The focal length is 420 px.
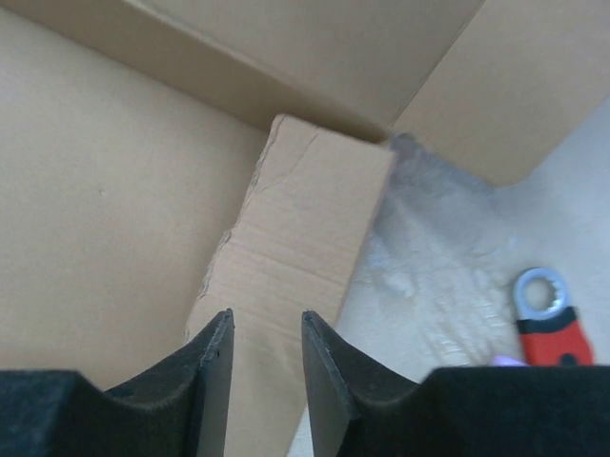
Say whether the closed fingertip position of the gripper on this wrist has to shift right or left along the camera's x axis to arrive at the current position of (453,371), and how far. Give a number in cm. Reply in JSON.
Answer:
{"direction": "right", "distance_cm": 2.6}

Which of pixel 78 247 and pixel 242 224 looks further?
pixel 78 247

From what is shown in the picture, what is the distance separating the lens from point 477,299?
254mm

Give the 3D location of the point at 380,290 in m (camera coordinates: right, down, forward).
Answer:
(0.044, 0.037, 0.249)

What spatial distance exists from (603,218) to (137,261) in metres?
0.283

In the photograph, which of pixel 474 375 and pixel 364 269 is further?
pixel 364 269

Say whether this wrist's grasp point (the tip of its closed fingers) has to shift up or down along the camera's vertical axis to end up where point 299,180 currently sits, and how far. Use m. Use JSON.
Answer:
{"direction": "up", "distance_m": 0.050}

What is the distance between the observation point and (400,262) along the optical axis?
0.825ft

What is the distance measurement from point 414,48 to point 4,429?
0.675ft

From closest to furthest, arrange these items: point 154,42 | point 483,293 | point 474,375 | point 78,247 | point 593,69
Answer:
point 474,375
point 593,69
point 154,42
point 78,247
point 483,293

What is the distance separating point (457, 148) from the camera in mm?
197

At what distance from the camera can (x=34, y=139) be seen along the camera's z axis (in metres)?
0.236

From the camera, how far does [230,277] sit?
0.185 m

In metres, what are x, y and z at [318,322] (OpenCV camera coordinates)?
(0.004, 0.028, 0.124)

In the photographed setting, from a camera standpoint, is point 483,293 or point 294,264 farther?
point 483,293

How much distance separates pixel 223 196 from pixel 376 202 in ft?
0.315

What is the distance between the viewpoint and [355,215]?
19.0cm

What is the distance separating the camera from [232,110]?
241 mm

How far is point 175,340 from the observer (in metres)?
0.235

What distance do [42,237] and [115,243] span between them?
0.044 m

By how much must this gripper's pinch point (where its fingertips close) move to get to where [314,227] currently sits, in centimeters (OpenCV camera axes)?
(1.7, -2.9, 4.1)

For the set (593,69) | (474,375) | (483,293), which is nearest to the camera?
(474,375)

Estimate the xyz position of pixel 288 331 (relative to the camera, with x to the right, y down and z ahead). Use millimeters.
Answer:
(-8, 46, 184)

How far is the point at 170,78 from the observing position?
23.5 cm

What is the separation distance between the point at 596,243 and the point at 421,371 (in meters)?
0.133

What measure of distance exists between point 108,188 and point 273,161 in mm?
113

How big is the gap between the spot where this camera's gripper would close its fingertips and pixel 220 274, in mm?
46
